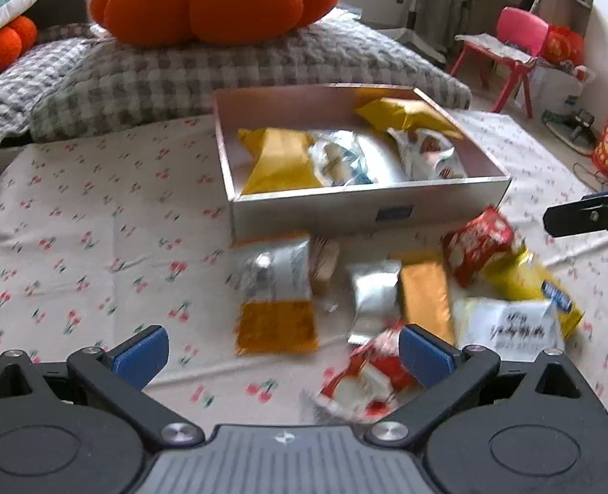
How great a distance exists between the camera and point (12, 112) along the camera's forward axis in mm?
335

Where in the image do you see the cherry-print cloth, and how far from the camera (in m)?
(61, 225), 0.265 m

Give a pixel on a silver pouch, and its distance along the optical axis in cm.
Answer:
(375, 295), 22.5 cm

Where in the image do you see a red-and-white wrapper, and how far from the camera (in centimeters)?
[370, 379], 17.2 centimeters

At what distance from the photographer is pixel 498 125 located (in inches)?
18.93

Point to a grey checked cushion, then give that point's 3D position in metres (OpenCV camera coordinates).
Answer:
(200, 67), at (-0.123, -0.218, 0.381)

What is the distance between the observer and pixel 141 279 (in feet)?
0.778

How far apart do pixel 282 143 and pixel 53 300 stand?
8.70 inches

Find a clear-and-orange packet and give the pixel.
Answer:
(277, 297)

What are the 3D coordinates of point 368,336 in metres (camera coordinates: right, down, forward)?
(0.040, 0.055, 0.214)

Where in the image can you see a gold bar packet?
[425, 297]

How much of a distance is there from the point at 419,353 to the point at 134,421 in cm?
9.4

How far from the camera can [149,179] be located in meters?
0.314

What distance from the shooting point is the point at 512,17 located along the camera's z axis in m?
1.232

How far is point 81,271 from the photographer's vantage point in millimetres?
235

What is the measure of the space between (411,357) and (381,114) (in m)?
0.317

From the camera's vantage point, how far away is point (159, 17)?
1.082 ft

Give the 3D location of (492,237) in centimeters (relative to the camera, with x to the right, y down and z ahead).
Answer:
(14.0, -0.7, 23.9)

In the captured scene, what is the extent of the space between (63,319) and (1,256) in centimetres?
10.9

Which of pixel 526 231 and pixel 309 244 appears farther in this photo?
pixel 526 231

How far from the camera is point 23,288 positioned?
21.5 cm

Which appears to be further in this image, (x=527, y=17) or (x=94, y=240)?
(x=527, y=17)

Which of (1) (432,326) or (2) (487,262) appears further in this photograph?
(2) (487,262)
